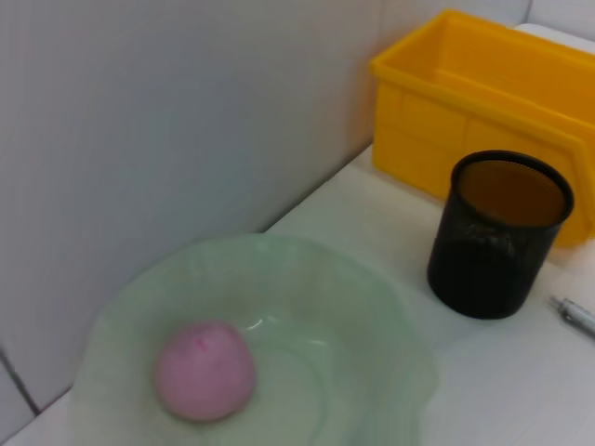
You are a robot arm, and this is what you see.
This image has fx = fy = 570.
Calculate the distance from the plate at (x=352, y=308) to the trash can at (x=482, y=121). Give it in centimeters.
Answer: About 18.7 centimeters apart.
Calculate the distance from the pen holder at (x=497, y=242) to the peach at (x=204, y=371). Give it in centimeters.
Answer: About 21.2 centimeters apart.
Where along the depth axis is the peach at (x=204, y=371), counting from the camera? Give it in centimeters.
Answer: Looks like 35.2 centimeters.
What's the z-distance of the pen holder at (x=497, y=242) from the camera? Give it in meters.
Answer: Maybe 0.386 meters.
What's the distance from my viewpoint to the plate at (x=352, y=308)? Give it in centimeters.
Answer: Roughly 40.1 centimeters.
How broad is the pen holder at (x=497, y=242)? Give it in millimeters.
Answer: Close to 77 millimeters.
